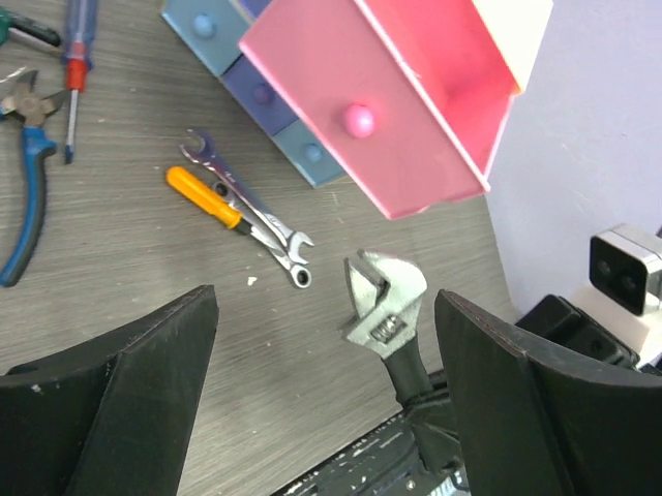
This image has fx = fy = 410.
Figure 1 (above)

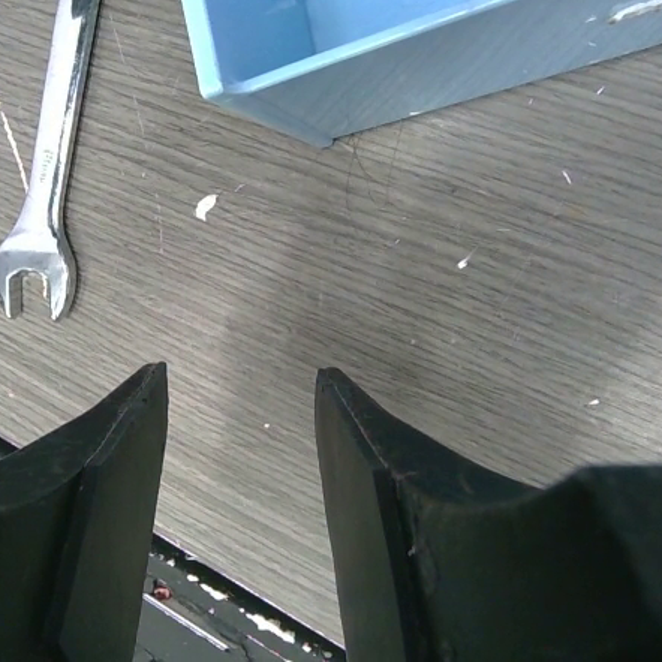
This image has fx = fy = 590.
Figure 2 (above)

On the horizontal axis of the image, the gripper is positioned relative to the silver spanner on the right.
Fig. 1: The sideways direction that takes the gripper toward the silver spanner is left.
